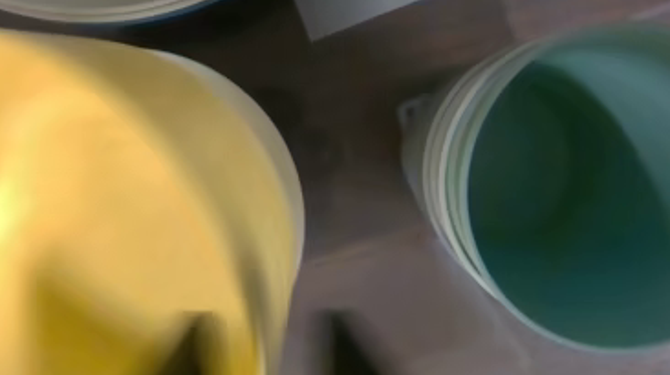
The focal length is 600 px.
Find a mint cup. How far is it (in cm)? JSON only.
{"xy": [623, 202], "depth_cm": 18.7}
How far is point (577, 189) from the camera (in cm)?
21.6
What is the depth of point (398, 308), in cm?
26.9
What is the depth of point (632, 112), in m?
0.178
